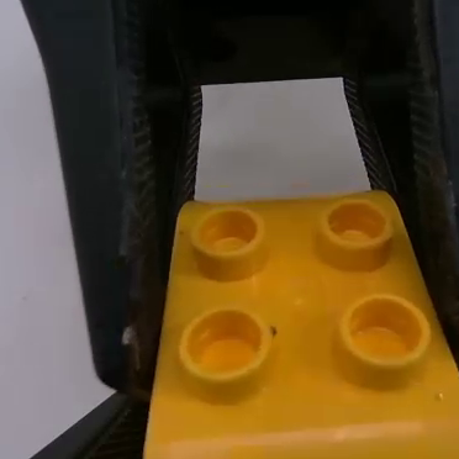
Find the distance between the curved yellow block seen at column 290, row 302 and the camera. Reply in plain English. It's about 5.8 cm away.
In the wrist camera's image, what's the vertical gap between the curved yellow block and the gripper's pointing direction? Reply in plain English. The curved yellow block is 3.9 cm up.
